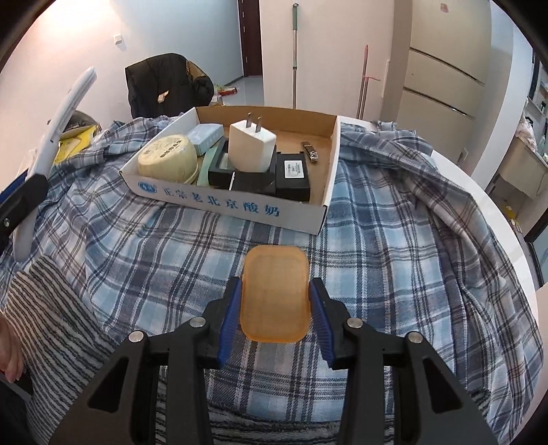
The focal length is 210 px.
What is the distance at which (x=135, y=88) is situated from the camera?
3.221ft

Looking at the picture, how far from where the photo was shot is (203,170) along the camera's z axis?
237 mm

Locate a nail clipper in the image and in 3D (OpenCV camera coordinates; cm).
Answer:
[310,150], at (4.9, -10.2, 25.9)

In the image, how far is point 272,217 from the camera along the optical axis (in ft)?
0.61

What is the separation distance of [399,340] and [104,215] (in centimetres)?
31.4

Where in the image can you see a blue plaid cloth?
(394, 239)

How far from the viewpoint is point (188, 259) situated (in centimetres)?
17.5

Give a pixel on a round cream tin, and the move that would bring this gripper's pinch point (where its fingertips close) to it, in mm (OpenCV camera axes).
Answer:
[168,157], offset (-111, -111, 63)

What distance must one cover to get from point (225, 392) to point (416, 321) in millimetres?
155

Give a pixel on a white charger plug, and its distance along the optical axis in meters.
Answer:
(252,143), 0.188 meters

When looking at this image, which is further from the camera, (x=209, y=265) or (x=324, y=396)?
(x=209, y=265)

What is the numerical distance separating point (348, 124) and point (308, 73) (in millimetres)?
1324

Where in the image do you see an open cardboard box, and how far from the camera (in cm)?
(223, 205), 19.0 cm

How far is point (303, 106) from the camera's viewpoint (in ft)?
4.81

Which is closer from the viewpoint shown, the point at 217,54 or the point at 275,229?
the point at 275,229

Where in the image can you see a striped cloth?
(58,315)

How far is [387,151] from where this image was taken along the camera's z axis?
238mm

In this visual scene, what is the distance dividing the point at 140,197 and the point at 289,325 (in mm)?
239

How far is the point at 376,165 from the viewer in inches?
9.62

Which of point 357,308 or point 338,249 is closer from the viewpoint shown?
point 357,308

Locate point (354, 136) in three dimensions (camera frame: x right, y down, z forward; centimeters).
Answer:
(11.7, -13.4, 26.7)

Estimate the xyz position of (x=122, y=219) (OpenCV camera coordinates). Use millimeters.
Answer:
(-185, -11, 210)

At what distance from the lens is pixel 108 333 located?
0.384 feet
